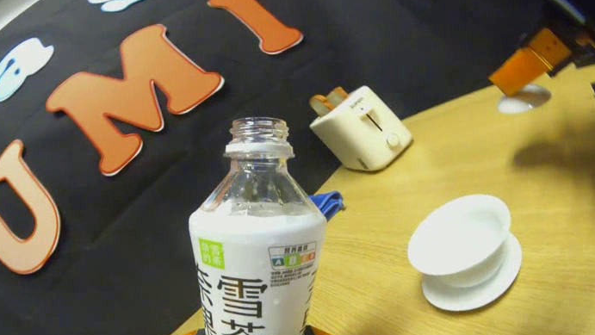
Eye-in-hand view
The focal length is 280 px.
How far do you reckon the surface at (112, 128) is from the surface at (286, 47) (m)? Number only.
0.565
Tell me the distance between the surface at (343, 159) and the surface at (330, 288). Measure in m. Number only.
0.445
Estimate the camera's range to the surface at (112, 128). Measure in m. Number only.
0.563
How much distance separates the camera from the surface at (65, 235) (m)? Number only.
0.482
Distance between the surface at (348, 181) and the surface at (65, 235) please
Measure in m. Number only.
0.738
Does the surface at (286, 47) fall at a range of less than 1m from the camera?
Yes
